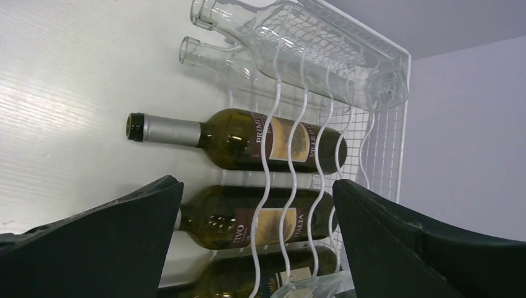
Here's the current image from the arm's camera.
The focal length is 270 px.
Q: How much do the fingers need to go left or right to get in line with the dark wine bottle at [225, 280]?
1) left 3.8 cm
2) right 3.8 cm
A: 1) left 3.8 cm
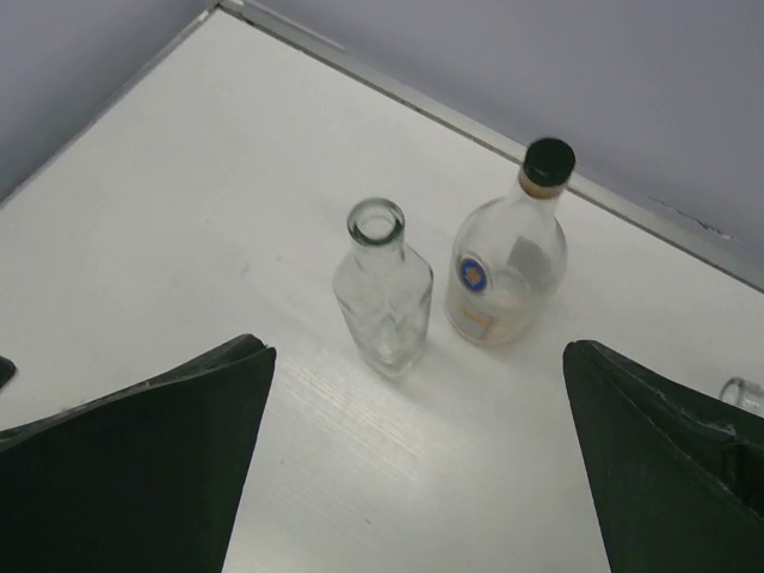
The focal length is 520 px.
Q: How much do the fingers need to go left or right to get in line with the dark labelled bottle at [509, 256]?
1) left 5.9 cm
2) right 5.9 cm
A: 2) right 5.9 cm
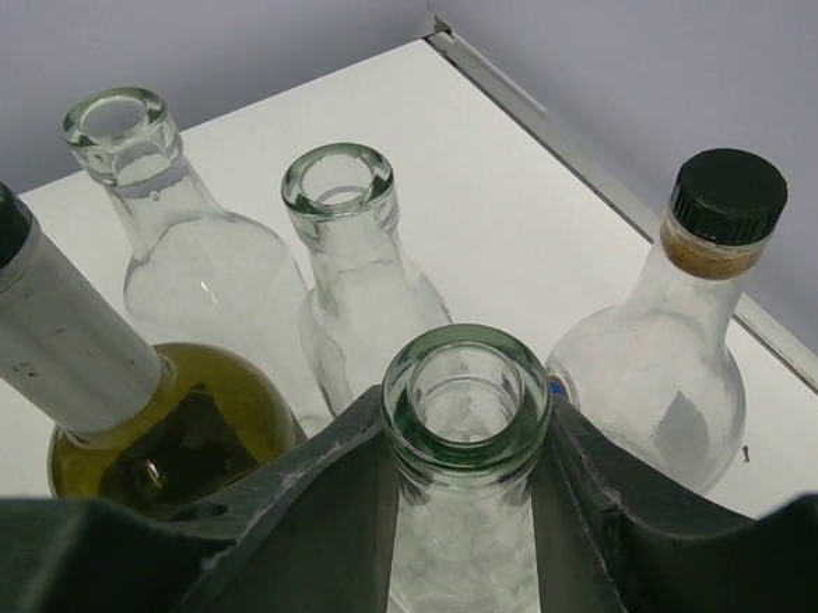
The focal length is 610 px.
Q: How much do the fingers need to go left or right to get in line with the black cap at [730, 185]?
1) left 6.8 cm
2) right 6.8 cm
A: 2) right 6.8 cm
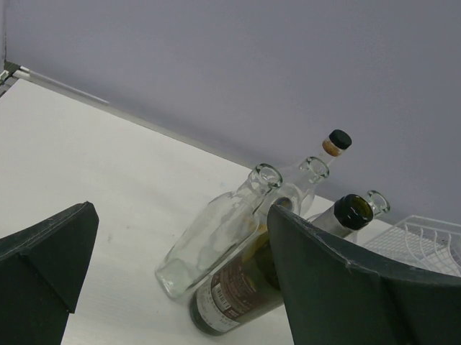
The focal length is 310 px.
Q: How much do the fingers need to go left or right to get in line with the black cap at [353, 211]?
1) right 13.5 cm
2) left 13.5 cm
A: 1) right 13.5 cm
